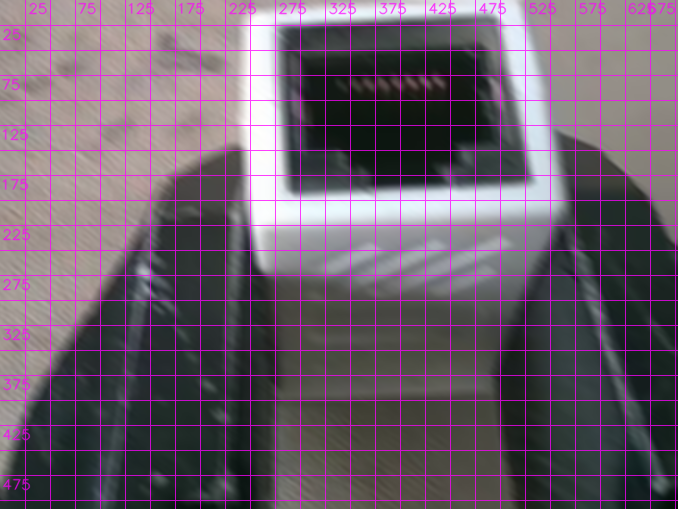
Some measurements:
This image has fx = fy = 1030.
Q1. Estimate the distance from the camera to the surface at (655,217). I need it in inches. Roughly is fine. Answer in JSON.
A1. {"estimate_in": 3}

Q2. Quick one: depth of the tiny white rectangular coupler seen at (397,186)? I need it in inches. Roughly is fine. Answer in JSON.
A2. {"estimate_in": 3}

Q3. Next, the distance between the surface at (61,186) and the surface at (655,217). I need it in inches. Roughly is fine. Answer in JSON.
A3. {"estimate_in": 2}

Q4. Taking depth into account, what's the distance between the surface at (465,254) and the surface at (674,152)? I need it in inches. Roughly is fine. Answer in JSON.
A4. {"estimate_in": 2}

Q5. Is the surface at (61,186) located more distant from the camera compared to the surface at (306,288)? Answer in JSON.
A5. {"estimate": true}

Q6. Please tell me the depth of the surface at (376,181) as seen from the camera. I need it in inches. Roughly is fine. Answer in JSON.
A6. {"estimate_in": 3}

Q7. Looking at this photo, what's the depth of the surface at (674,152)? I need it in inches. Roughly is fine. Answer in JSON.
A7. {"estimate_in": 4}

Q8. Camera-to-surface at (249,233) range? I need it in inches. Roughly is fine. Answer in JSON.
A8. {"estimate_in": 3}

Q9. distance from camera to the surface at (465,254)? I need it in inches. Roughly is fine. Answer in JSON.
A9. {"estimate_in": 3}

